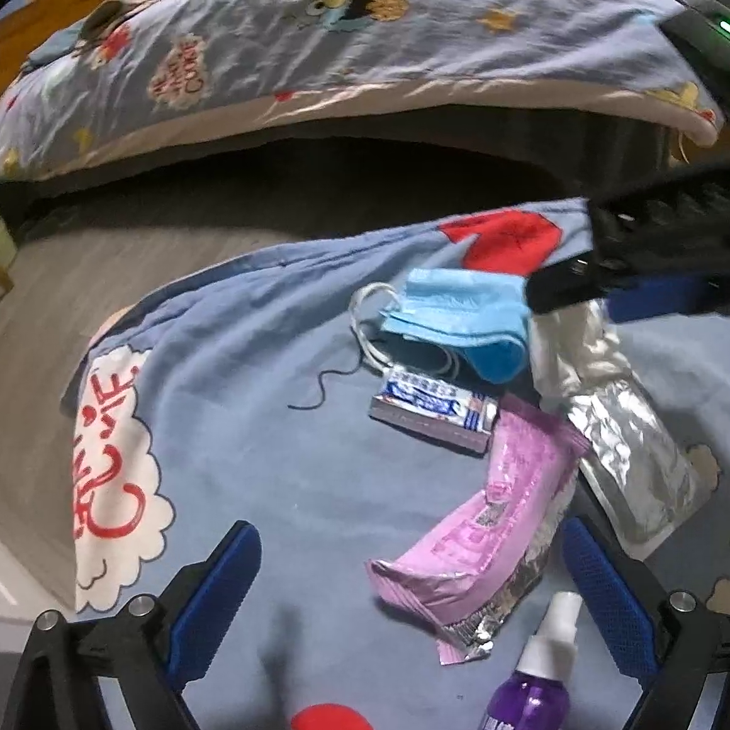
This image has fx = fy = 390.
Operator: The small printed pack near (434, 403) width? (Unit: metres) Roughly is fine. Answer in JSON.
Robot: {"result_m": 0.03}
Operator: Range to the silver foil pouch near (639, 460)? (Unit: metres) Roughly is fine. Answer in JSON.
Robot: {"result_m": 0.17}
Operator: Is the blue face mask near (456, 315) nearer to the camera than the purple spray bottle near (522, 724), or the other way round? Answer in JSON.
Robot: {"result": "purple spray bottle"}
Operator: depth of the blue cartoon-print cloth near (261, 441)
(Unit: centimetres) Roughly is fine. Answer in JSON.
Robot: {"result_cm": 17}
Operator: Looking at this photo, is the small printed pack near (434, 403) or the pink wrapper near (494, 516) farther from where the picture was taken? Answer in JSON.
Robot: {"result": "small printed pack"}
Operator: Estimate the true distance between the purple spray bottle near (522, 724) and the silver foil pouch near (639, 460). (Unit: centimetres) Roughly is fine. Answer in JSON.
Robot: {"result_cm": 13}
